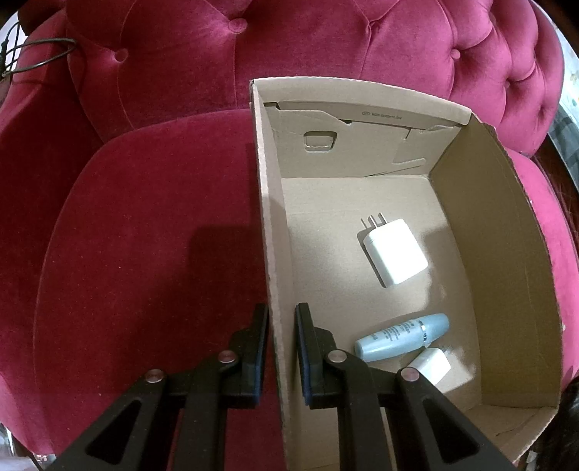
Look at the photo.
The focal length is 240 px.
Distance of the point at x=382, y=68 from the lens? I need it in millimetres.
274 millimetres
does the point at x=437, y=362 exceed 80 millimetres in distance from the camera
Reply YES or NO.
YES
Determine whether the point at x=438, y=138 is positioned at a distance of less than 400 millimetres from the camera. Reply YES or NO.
YES
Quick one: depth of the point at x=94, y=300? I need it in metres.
0.17 metres
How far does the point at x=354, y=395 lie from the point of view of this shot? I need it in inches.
2 inches
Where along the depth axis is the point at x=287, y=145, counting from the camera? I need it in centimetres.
20 centimetres
